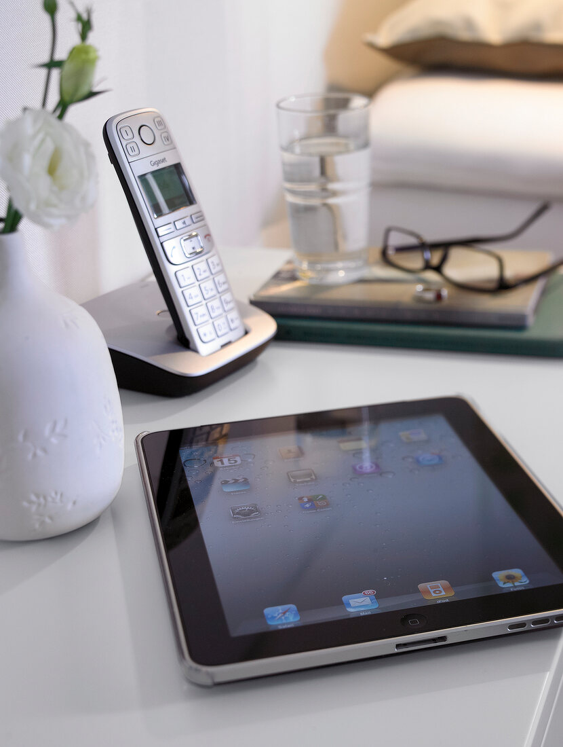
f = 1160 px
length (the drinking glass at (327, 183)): 131 mm
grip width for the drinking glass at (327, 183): 59 mm
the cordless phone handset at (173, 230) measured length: 147 mm
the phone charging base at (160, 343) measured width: 65 mm
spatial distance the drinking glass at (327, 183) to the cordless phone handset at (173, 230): 166 mm
